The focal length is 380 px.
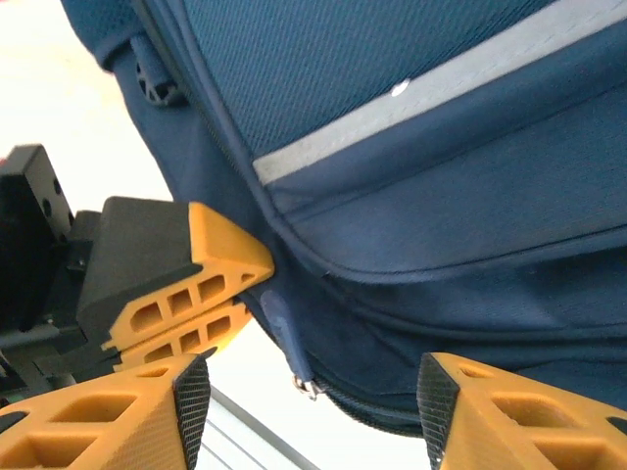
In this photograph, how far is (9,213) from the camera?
11.9 cm

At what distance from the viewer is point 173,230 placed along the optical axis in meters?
0.14

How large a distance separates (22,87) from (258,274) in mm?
341

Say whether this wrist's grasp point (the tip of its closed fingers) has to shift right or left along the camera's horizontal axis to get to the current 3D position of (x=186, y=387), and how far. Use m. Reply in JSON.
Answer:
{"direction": "left", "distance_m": 0.029}

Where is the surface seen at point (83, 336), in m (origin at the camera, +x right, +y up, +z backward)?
(-0.070, -0.031, -0.115)

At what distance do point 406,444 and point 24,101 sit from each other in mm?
413

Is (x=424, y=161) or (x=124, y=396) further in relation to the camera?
(x=424, y=161)

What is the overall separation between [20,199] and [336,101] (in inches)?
4.16

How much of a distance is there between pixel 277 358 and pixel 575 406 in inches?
8.09

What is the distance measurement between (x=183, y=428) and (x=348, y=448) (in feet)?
0.62

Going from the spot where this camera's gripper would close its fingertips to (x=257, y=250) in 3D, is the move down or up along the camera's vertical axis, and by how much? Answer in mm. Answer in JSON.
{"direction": "up", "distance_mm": 29}

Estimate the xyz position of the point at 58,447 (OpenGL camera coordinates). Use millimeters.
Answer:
(-40, -33, -59)

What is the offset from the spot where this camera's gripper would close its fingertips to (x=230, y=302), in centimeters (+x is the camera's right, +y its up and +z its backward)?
(-3.2, 1.1, -4.5)

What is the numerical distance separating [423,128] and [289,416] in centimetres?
22.8

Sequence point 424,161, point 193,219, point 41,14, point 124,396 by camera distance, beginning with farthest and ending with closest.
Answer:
point 41,14 > point 193,219 > point 424,161 > point 124,396

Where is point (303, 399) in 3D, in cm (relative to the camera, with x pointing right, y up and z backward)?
(-0.8, -10.8, -24.9)

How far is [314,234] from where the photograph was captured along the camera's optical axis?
12.6cm

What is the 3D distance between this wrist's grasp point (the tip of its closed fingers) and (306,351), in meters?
0.05

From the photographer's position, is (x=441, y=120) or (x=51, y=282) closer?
(x=441, y=120)

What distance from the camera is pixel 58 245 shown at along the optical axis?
134 mm

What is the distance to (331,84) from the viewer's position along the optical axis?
99 millimetres

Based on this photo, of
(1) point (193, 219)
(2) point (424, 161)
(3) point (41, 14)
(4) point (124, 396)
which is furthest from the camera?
(3) point (41, 14)

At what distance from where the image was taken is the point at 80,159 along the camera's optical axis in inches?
12.36

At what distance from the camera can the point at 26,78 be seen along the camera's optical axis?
1.080 feet

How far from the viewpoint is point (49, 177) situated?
13.6 centimetres

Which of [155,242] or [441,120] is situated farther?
[155,242]

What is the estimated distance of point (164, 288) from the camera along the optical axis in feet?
0.40
